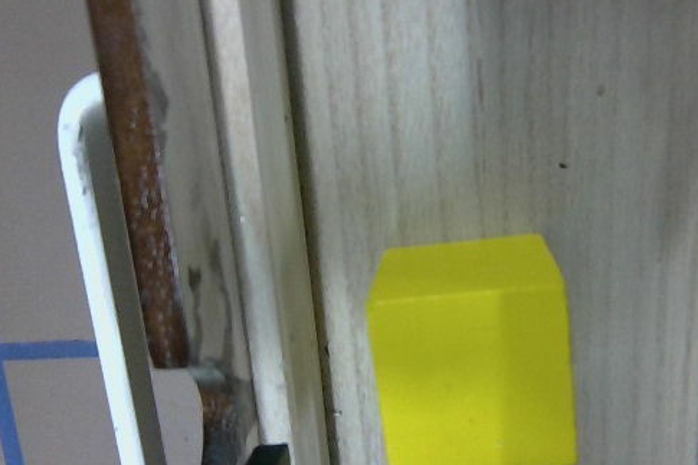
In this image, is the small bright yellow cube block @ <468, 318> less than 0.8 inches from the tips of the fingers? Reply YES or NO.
NO

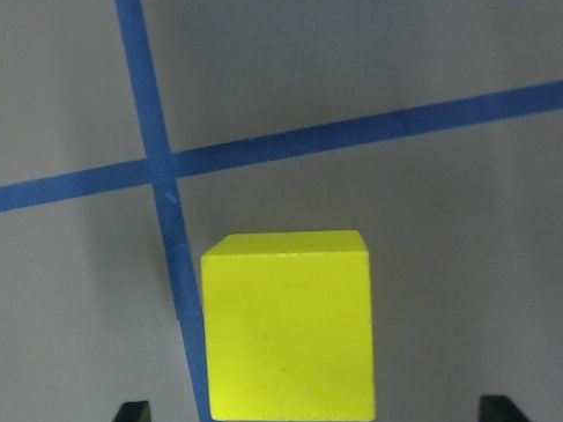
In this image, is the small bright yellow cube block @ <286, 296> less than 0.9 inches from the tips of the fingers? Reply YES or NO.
NO

